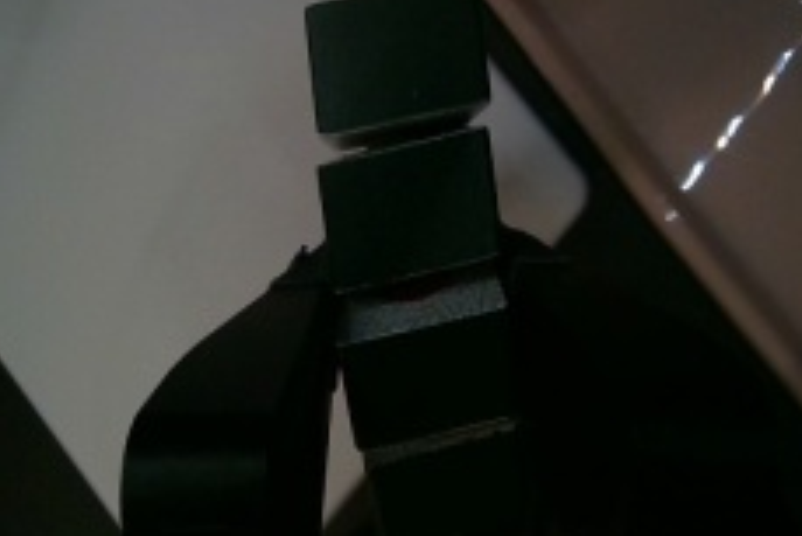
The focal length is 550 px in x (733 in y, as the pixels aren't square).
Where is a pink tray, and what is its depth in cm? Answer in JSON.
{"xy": [688, 78], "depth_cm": 20.4}
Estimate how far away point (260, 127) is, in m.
0.256
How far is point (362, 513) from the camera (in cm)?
25.2
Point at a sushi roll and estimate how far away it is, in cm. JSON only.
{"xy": [404, 162], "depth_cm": 10.0}
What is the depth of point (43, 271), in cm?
30.3
